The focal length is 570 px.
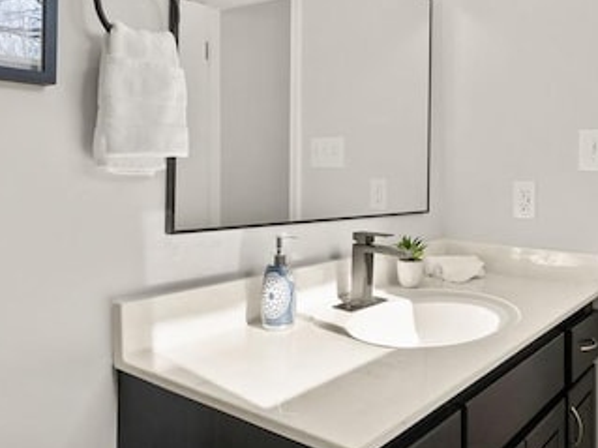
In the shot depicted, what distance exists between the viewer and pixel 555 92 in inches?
65.2

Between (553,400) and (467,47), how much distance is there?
1.16m

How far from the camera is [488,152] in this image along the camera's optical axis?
1839 millimetres

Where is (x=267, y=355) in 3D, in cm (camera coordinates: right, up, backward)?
(-5, -24, -111)

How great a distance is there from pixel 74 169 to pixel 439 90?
4.29 feet

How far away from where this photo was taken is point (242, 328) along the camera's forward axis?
4.17 ft

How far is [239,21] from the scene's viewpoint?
52.0 inches

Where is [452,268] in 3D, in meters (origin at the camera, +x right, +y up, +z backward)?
(0.49, -0.14, -1.74)

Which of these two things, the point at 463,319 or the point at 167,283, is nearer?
the point at 167,283

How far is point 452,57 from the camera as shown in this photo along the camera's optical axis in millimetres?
1905

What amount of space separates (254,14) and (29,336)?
32.7 inches

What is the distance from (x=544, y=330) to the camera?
120 centimetres

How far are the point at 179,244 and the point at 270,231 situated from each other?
264 millimetres

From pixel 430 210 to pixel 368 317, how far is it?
65 cm

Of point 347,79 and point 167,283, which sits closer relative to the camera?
point 167,283

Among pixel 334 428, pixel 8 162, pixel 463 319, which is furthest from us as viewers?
pixel 463 319

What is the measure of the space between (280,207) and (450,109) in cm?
83

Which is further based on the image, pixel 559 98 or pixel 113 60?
pixel 559 98

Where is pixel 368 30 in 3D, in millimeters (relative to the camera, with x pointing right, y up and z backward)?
(214, 591, -1681)

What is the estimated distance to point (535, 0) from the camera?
66.1 inches

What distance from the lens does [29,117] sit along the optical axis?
1.01m

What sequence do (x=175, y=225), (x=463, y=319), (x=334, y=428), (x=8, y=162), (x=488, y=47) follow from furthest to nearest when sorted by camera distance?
(x=488, y=47), (x=463, y=319), (x=175, y=225), (x=8, y=162), (x=334, y=428)

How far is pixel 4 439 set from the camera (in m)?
1.02
